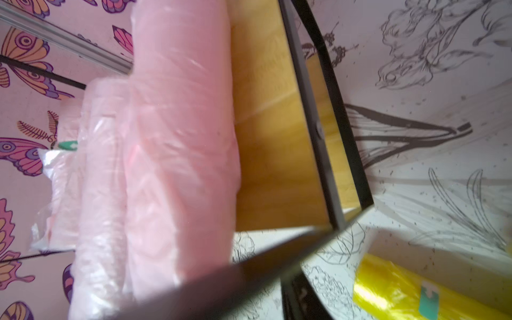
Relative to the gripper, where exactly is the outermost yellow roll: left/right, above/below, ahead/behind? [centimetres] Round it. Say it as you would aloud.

eleven centimetres right, seven centimetres down, three centimetres forward

